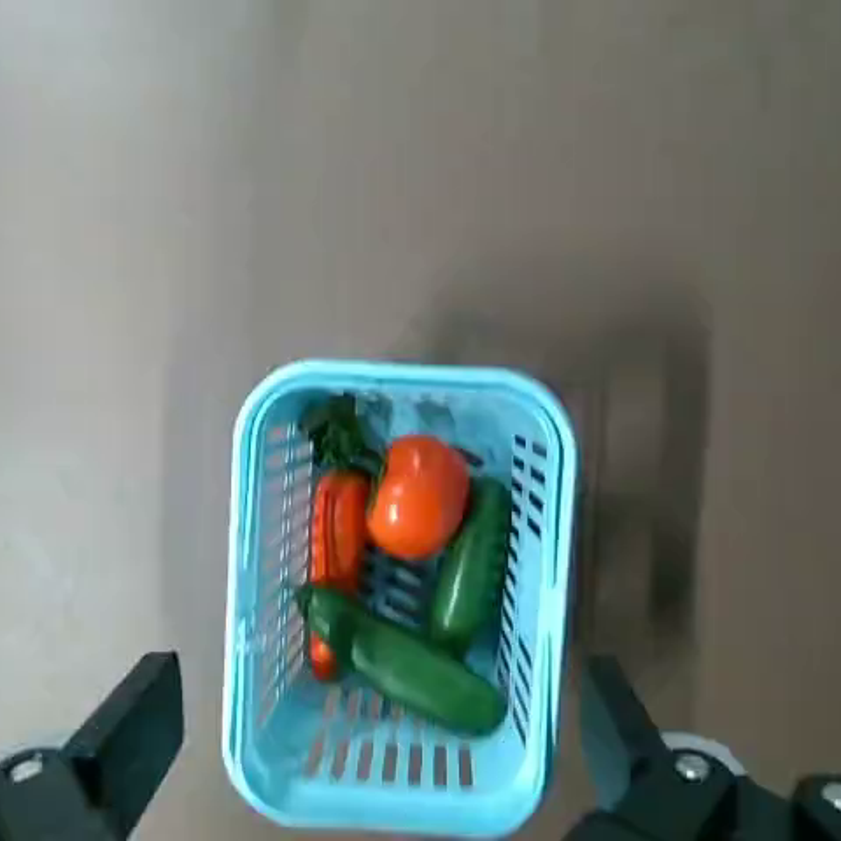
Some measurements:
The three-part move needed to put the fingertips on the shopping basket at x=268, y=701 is 95 millimeters to the left, 164 millimeters down and 277 millimeters forward.
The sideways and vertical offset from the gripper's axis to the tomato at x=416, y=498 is 3 millimeters to the right and 33 millimeters down.
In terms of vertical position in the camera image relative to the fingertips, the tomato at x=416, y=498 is further up.
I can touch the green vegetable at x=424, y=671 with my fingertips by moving 9 millimeters to the right, 156 millimeters down and 303 millimeters forward.
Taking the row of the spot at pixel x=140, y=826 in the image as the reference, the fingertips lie above it.
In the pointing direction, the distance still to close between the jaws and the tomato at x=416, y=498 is 308 millimeters.
